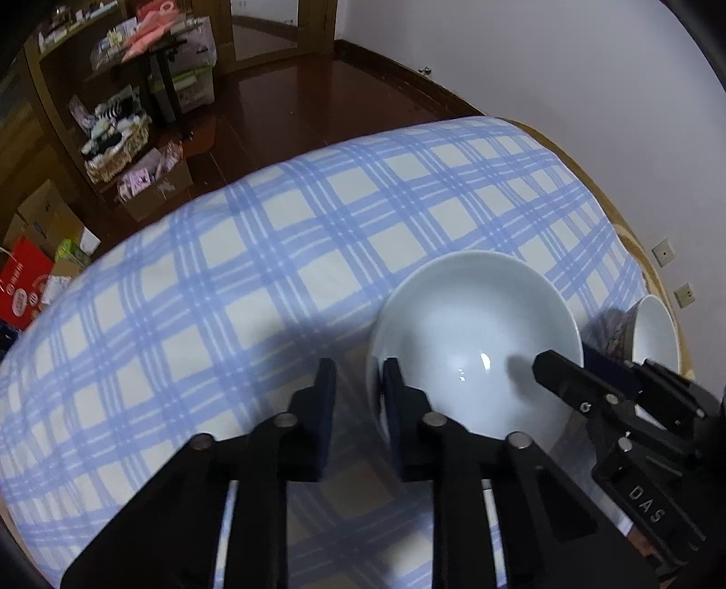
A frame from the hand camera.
Q1. Tell which is farther away: the blue-and-white checked cloth seen at column 282, row 254 or the spot at pixel column 238, row 85.
A1. The spot at pixel column 238, row 85

Q2. Find the distance between the white bowl seen at column 472, row 345 and the camera.
A2. 148 millimeters

Q3. Find the depth of the spot at pixel column 279, row 73.
A3. 1136 millimeters

Q4. nearer the camera? the spot at pixel column 224, row 199 or the spot at pixel column 169, row 306
A4. The spot at pixel column 169, row 306

